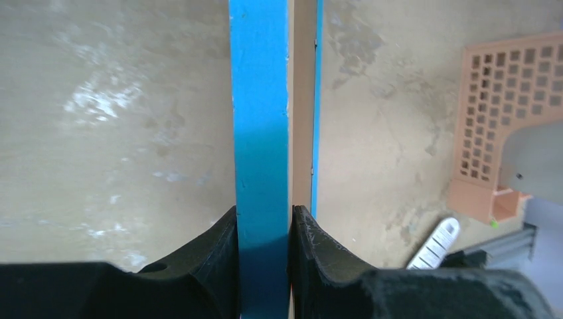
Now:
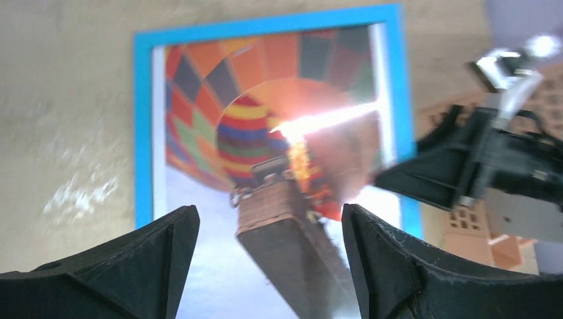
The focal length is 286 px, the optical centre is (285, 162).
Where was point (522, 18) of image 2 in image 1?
out of view
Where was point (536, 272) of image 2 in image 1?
[522, 222]
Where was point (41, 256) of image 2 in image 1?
[68, 154]
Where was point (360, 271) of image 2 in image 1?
on the gripper
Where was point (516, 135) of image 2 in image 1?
out of view
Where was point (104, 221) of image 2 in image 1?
[127, 127]
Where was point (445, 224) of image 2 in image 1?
[455, 170]
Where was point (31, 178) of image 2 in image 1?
[50, 72]
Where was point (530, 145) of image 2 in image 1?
moved
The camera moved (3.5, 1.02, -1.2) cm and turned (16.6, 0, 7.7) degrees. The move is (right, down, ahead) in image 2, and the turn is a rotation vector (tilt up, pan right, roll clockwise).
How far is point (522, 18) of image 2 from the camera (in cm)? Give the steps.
Match in image 1: out of view, so can't triangulate
Estimated depth ≈ 68.3 cm
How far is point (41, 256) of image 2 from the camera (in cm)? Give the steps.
Match in image 1: (68, 154)
Lens distortion: small
With the camera's turn undone = (68, 154) rotated by (-16.6, 0, -7.7) degrees = (64, 270)
Disparity in x = 64 - 41 = 23 px
Pixels from centre = 64 - 285 = -221 px
Depth = (focal length * move right - pixels from centre * move ahead) / disparity = (286 * 3.5 - (-221) * (-1.2)) / 23 = (1001 - 265.2) / 23 = 735.8 / 23 = 32.0 cm
